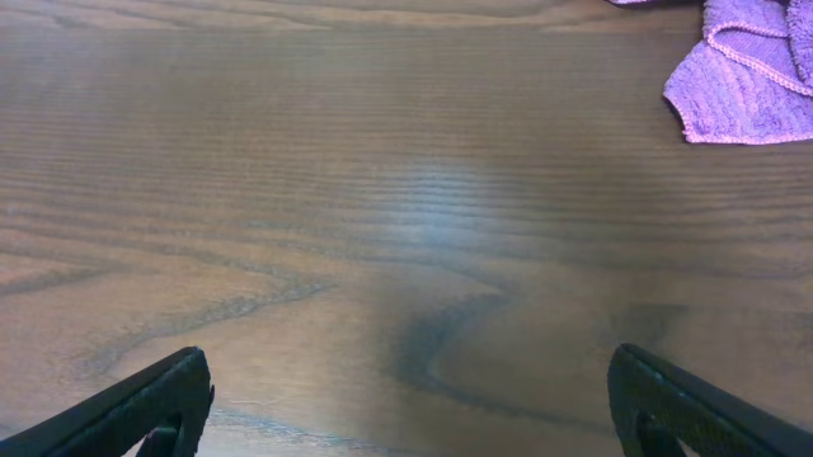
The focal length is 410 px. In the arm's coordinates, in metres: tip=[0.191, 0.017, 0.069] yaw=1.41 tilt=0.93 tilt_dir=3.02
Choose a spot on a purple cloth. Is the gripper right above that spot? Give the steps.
Purple cloth: at (738, 93)
Going straight down, the gripper lands at: (414, 410)
Error right in the image ≈ 0.179 m
Error up in the image ≈ 0.158 m
Image right, in the arm's axes = (cos(yaw), sin(yaw)) = (cos(1.41), sin(1.41)) = (0.160, 0.987)
Image up, in the arm's axes = (-sin(yaw), cos(yaw)) = (-0.987, 0.160)
Move = error right × image right + error up × image up = 0.179 × (0.160, 0.987) + 0.158 × (-0.987, 0.160) = (-0.127, 0.202) m
Goal = tip + move = (0.191, 0.017) + (-0.127, 0.202) = (0.064, 0.219) m
Length of the move = √((-0.127)² + 0.202²) = 0.239 m
Lined up (within 0.02 m)? 0.239 ≥ 0.02, so no
